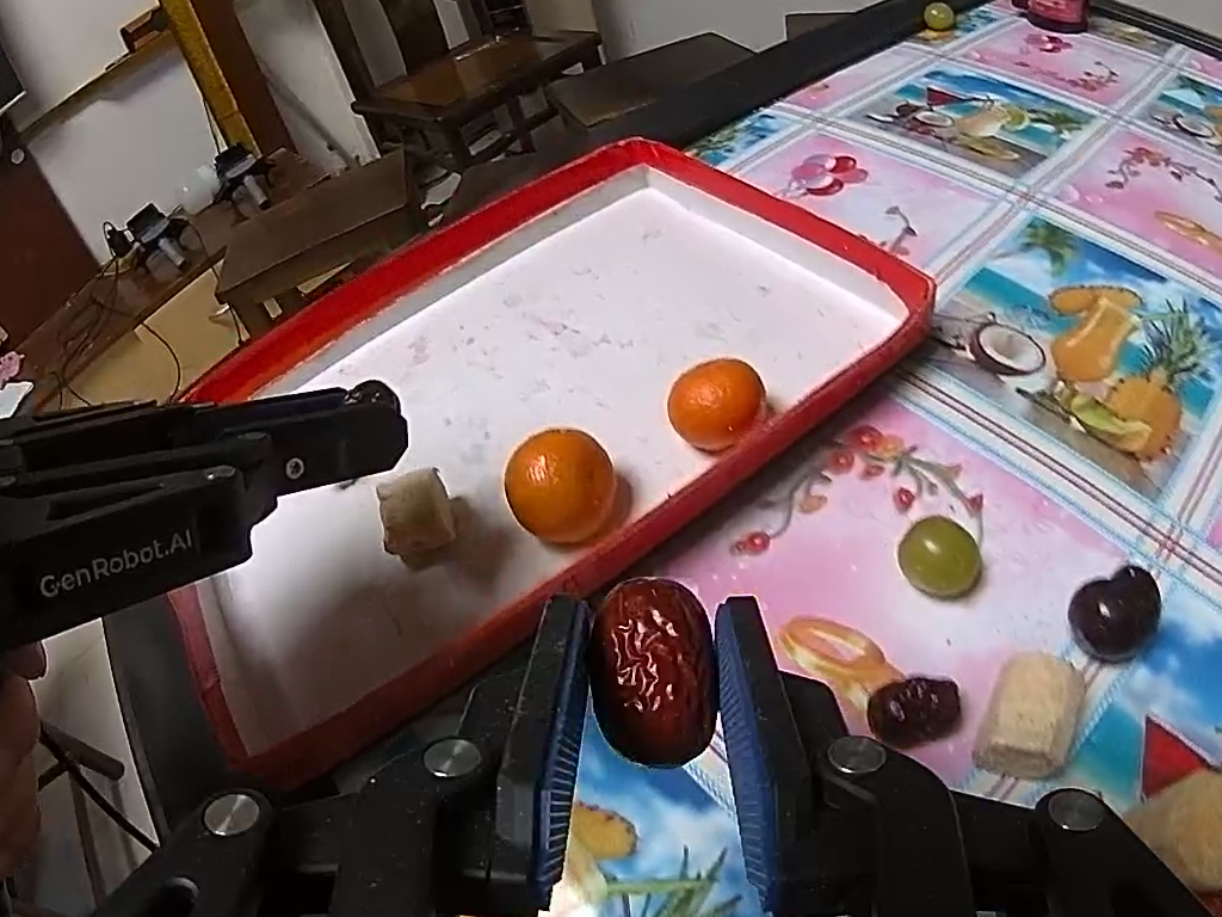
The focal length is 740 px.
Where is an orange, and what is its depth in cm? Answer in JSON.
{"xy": [556, 477], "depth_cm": 23.0}
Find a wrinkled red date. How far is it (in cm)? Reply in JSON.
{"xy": [656, 677], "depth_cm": 11.8}
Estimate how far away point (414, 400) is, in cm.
31.3
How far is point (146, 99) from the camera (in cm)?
147.4
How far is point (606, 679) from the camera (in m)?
0.120
